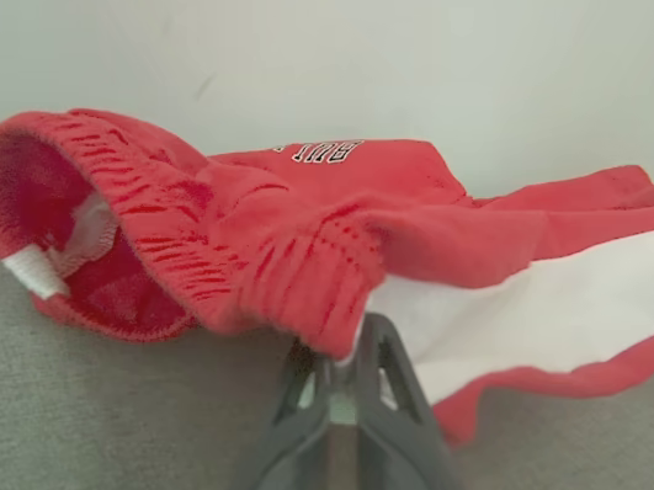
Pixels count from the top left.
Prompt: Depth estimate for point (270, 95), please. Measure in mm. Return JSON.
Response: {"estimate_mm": 475}

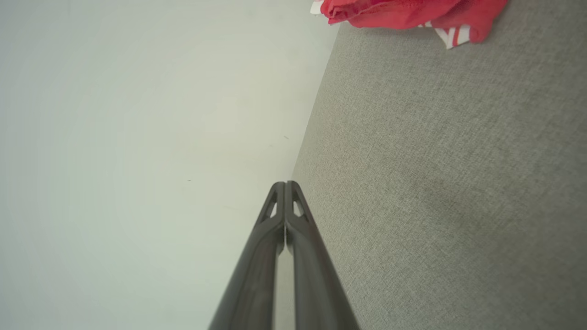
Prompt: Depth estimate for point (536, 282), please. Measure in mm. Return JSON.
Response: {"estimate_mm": 102}

